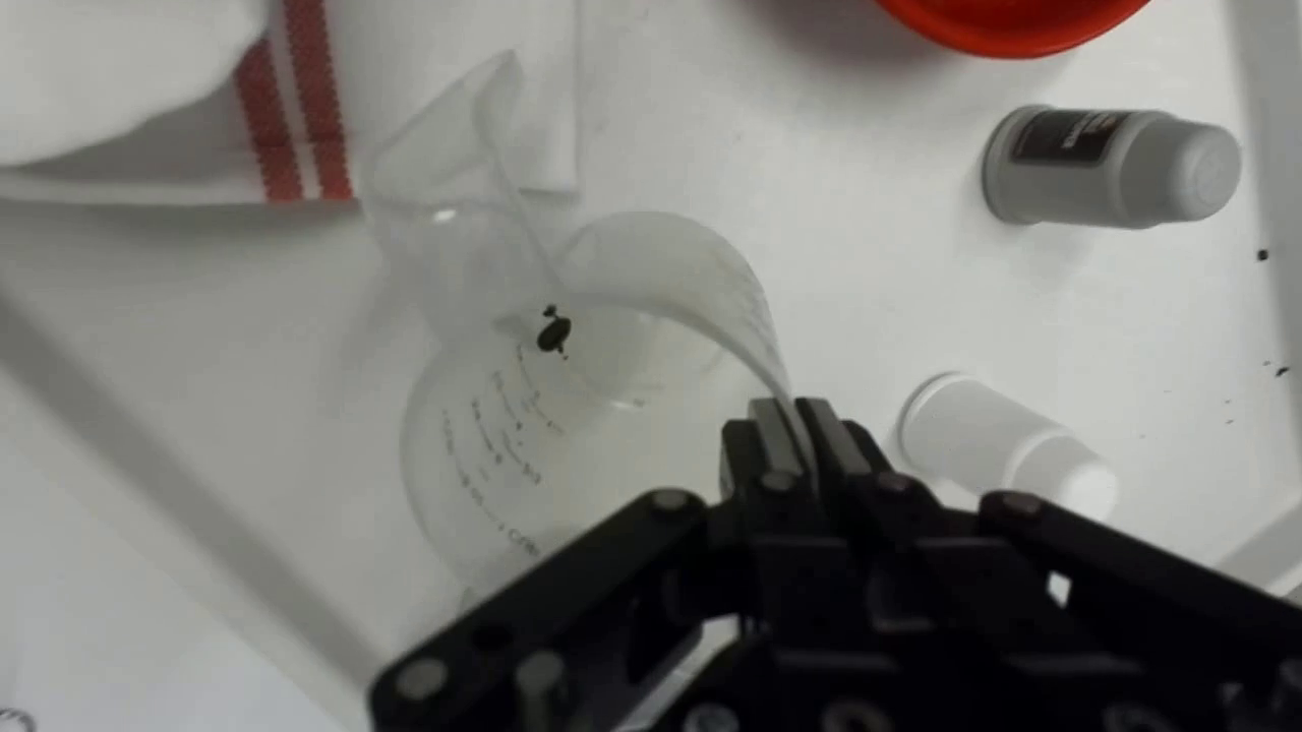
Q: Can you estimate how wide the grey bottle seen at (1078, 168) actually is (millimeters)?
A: about 40mm
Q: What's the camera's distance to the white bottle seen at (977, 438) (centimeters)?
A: about 28.4cm
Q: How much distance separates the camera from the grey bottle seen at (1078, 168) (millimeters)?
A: about 251mm
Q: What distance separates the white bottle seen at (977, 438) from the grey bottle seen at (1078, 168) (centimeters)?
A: about 10.2cm
